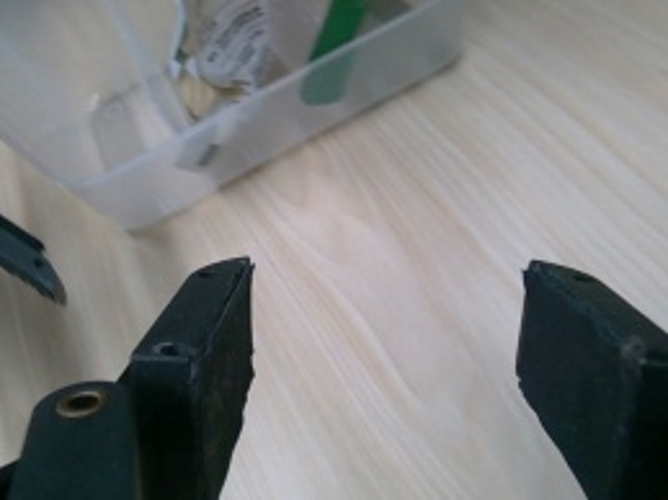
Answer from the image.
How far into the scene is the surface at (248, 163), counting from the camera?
29.3 centimetres
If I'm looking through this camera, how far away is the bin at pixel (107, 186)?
25.8 centimetres
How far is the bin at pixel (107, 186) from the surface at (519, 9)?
24.7 centimetres
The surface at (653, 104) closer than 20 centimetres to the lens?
nope
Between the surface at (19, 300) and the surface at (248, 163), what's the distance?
14.2 centimetres
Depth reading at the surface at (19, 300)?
29.5 centimetres
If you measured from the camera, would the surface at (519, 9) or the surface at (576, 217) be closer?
the surface at (576, 217)
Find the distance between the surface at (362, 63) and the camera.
27.2 centimetres
